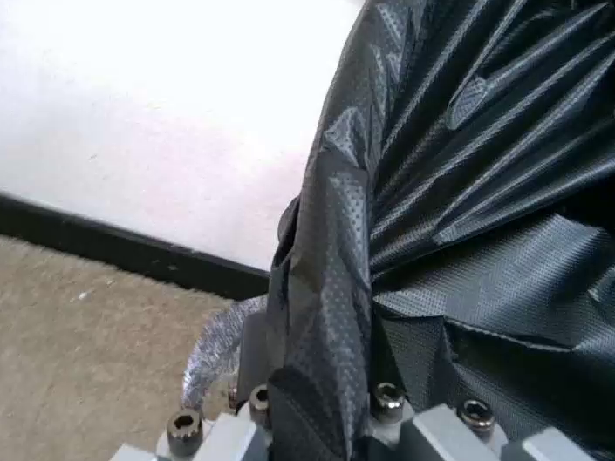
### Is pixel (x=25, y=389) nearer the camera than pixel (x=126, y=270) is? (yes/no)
yes

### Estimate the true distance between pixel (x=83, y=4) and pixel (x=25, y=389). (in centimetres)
32.0 cm

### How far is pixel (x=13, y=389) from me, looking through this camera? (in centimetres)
44.0 cm

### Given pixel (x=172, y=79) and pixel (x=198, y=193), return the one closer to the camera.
pixel (x=172, y=79)

